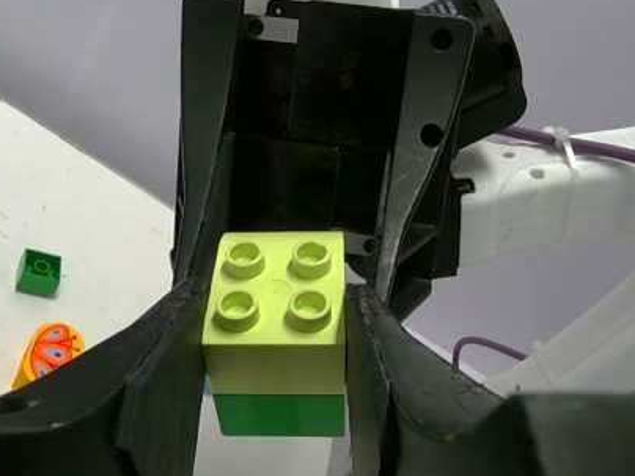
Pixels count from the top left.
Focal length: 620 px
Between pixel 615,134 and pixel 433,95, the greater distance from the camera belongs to pixel 615,134.
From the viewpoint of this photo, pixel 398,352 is 98 millimeters away.
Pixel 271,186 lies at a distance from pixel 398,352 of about 146 millimeters.
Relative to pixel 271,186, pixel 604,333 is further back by 209 millimeters.
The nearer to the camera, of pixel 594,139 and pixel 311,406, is pixel 311,406.
